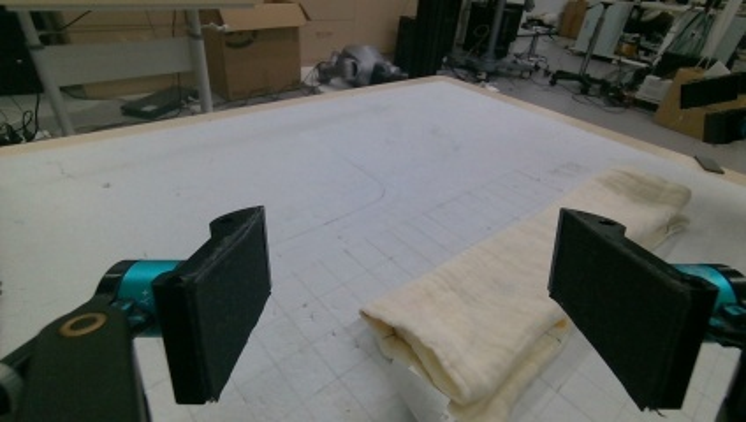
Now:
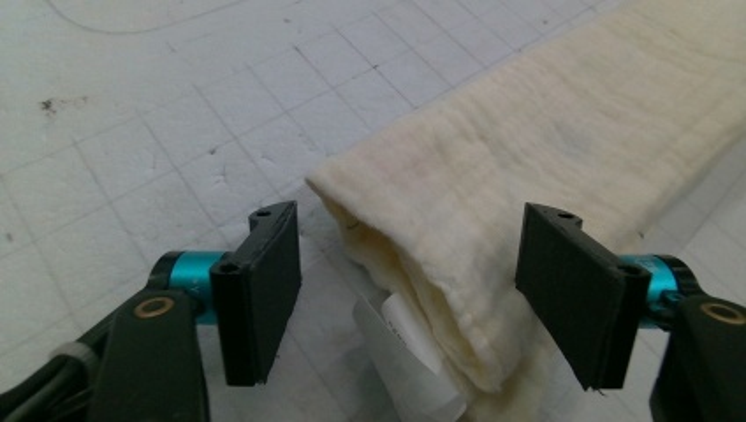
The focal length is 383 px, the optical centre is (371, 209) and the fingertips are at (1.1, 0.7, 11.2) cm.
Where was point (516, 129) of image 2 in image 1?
[471, 283]
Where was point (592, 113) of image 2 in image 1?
[513, 273]
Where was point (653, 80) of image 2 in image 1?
[546, 254]
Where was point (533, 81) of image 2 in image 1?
[479, 259]
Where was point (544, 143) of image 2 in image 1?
[488, 289]
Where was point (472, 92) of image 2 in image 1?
[445, 267]
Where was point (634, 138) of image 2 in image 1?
[540, 285]
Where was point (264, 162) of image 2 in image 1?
[333, 310]
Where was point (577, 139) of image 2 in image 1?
[507, 286]
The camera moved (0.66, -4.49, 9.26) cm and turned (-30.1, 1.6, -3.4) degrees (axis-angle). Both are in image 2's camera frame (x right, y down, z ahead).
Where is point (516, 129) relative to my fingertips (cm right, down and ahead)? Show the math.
Match in image 1: (471, 283)
Lens distortion: small
Without the rotation = (471, 283) rotated by (30.1, -1.6, 3.4) degrees = (464, 82)
Disparity in x = 464 - 516 = -52 px
Pixels from centre = 464 - 371 = 93 px
Depth = (focal length × move right - pixels from centre × move ahead) / disparity = (383 × 0.66 - 93 × 9.26) / (-52) = (252.78 - 861.18) / (-52) = -608.4 / (-52) = 11.7 cm
Right of the camera = (x - centre x) × depth / focal length = (516 - 371) × 11.7 / 383 = 4.4 cm
Down from the camera = (y - centre y) × depth / focal length = (129 - 209) × 11.7 / 383 = -2.4 cm
From the fingertips = (right, down, depth) - fingertips = (4.4, -2.4, 11.7) - (1.1, 0.7, 11.2) = (3.3, -3.1, 0.5) cm
If I closed now, would that point be between the fingertips? no
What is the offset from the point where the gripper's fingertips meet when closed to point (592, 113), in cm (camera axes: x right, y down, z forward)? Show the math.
Match in image 1: (513, 273)
Lens distortion: small
Without the rotation = (513, 273) rotated by (30.1, -1.6, 3.4) degrees = (509, 74)
Disparity in x = 509 - 592 = -83 px
Pixels from centre = 509 - 371 = 138 px
Depth = (focal length × move right - pixels from centre × move ahead) / disparity = (383 × 0.66 - 138 × 9.26) / (-83) = (252.78 - 1277.88) / (-83) = -1025.1 / (-83) = 12.4 cm
Right of the camera = (x - centre x) × depth / focal length = (592 - 371) × 12.4 / 383 = 7.2 cm
Down from the camera = (y - centre y) × depth / focal length = (113 - 209) × 12.4 / 383 = -3.1 cm
From the fingertips = (right, down, depth) - fingertips = (7.2, -3.1, 12.4) - (1.1, 0.7, 11.2) = (6.1, -3.8, 1.2) cm
If I closed now, would that point be between the fingertips? no
